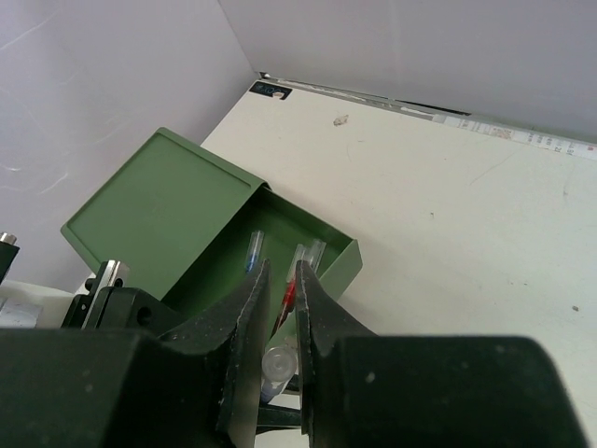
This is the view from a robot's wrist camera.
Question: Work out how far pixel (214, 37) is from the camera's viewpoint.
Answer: about 30.0 in

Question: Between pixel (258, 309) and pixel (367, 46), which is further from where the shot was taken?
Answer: pixel (367, 46)

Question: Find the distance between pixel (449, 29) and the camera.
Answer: about 20.4 in

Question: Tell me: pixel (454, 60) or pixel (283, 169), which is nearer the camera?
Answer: pixel (454, 60)

